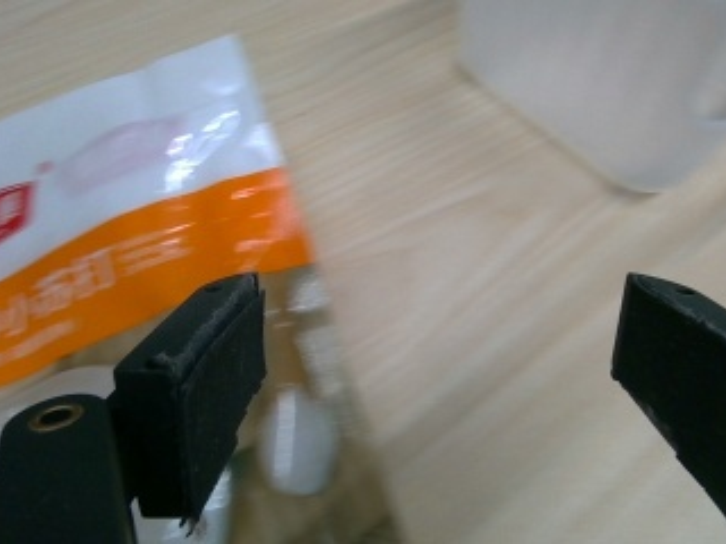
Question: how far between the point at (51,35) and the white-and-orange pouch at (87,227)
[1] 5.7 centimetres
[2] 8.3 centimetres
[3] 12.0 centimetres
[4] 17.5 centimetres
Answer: 4

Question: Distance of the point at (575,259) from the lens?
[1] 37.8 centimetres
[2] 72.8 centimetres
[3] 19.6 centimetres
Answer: 3

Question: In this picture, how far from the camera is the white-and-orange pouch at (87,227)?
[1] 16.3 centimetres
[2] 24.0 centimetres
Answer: 1

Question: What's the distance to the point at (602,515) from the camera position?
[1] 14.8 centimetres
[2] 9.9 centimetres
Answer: 1

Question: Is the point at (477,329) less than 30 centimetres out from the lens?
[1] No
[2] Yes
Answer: 2

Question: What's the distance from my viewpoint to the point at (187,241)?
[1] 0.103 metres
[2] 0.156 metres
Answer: 2

